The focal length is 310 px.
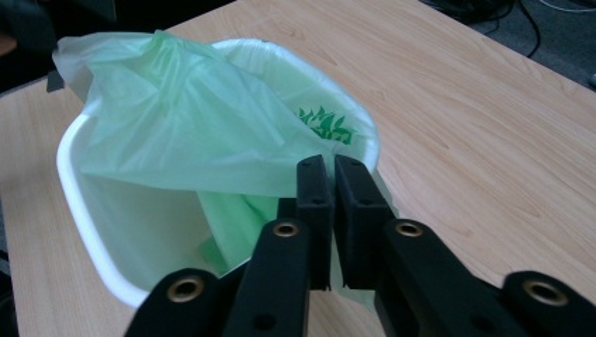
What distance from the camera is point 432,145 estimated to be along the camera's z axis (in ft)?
1.047

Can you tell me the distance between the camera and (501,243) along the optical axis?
0.848ft

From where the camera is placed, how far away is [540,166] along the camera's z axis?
0.297m

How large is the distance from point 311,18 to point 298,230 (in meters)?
0.459

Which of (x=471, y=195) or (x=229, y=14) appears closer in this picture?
(x=471, y=195)

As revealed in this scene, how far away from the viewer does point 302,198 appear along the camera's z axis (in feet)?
0.263

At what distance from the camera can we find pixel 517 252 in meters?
0.254

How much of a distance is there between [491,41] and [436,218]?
0.287 metres

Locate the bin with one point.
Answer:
[76, 204]

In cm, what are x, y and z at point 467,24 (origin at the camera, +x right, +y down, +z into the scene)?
(80.4, -68.3, 142.6)

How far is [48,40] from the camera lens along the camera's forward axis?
0.521 feet

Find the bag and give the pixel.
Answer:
(212, 141)

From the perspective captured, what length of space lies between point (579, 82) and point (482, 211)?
4.445 feet

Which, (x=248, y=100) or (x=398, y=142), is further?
(x=398, y=142)

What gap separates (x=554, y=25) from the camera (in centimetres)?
138.3

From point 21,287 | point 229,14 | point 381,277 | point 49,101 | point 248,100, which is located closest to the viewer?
point 381,277

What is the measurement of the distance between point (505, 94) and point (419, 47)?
123mm

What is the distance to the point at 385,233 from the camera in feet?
0.234

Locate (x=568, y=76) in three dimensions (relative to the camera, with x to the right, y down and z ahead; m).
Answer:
(1.081, -0.369, 1.205)
